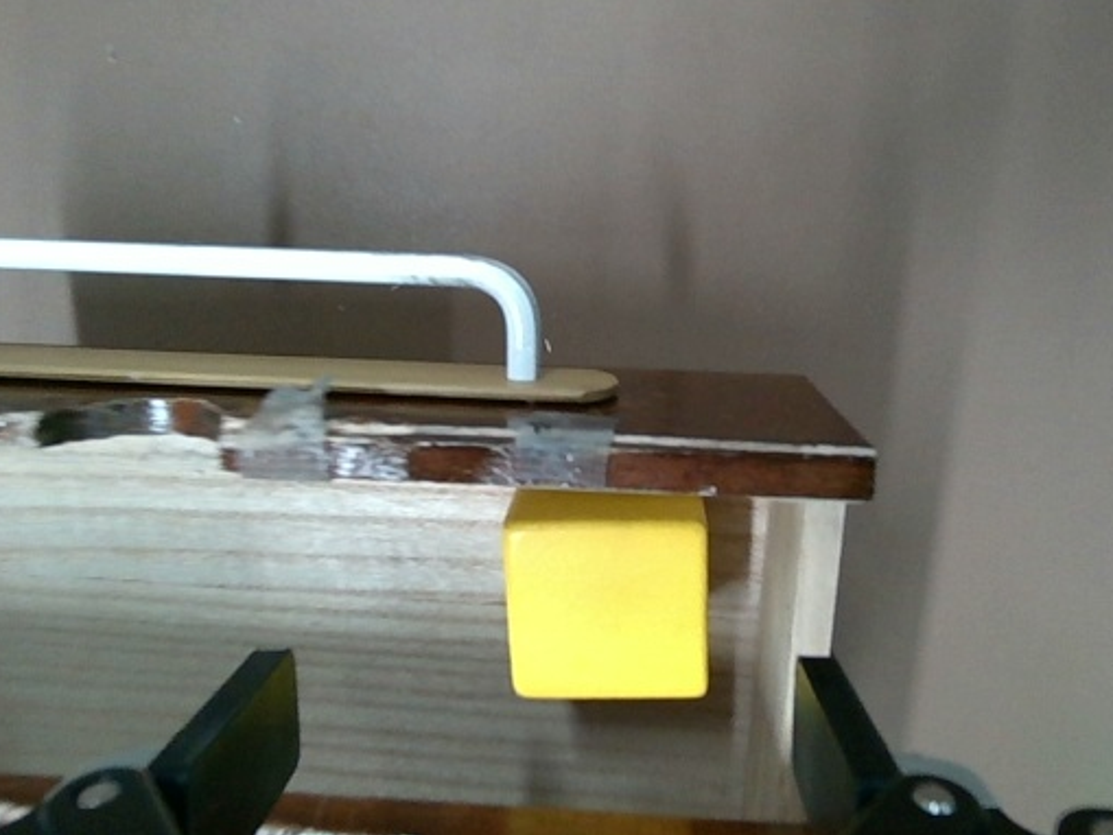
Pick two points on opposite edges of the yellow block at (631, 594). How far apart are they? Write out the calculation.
Actual span ≈ 4.8 cm
Endpoints: (508, 594), (705, 594)
Span in pixels = 705 - 508 = 197 px
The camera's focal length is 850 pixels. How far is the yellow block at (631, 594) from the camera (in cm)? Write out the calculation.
Depth = focal length · actual span / span in pixels = 850 · 4.8 / 197 = 20.7 cm
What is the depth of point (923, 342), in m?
0.364
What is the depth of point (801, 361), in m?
0.368
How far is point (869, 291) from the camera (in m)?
0.359
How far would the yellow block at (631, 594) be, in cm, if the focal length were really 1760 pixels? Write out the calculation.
Depth = focal length · actual span / span in pixels = 1760 · 4.8 / 197 = 42.9 cm
